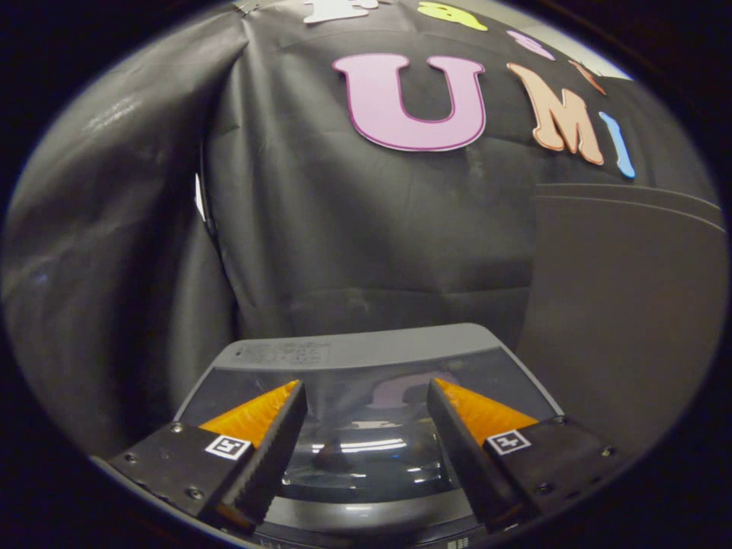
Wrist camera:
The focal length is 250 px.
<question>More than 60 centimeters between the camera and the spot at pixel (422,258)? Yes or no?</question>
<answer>No.</answer>
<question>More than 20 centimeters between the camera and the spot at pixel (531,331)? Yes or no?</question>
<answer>Yes.</answer>
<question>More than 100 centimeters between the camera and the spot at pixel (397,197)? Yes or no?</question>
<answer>No.</answer>
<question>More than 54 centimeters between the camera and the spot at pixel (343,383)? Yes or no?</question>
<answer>No.</answer>
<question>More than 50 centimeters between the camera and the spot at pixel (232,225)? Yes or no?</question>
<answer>No.</answer>
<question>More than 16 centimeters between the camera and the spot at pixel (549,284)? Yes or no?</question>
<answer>Yes.</answer>
